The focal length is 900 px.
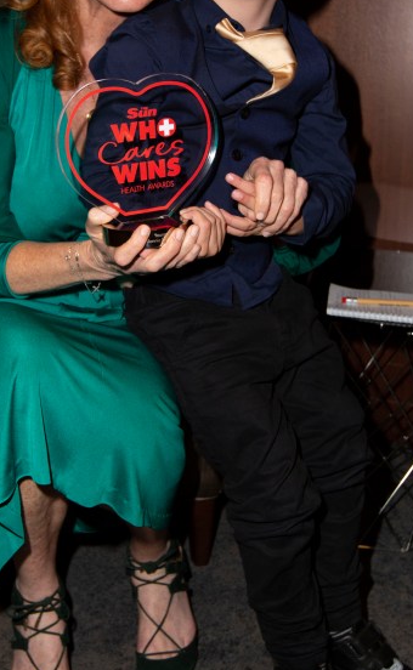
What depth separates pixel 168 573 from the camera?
158cm

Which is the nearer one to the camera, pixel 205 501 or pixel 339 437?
pixel 339 437

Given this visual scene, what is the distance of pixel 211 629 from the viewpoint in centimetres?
171

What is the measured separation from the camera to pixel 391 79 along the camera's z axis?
208cm

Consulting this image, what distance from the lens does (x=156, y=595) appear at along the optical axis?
1.57 metres

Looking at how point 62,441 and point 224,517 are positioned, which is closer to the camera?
point 62,441

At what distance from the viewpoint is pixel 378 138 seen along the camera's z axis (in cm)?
214

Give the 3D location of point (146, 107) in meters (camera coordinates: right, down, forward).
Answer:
(-0.08, -0.31, 1.20)

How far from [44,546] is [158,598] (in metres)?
0.26

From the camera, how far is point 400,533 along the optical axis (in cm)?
201

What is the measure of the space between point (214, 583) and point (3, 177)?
0.91 metres

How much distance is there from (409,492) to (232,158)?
111cm

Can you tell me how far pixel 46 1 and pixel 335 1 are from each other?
843 millimetres

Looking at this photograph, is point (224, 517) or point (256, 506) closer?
point (256, 506)

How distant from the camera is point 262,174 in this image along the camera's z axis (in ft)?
4.09

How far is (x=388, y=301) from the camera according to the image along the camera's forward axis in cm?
166

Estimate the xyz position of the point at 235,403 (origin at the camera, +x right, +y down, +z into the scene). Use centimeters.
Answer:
(4, 10, 132)

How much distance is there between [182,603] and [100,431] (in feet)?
1.48

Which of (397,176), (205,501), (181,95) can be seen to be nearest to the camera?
(181,95)

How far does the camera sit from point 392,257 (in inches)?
79.7

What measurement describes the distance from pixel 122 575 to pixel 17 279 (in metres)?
0.73

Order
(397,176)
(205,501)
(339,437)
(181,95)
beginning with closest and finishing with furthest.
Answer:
(181,95) → (339,437) → (205,501) → (397,176)

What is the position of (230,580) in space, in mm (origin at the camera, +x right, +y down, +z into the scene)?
(46, 482, 1837)
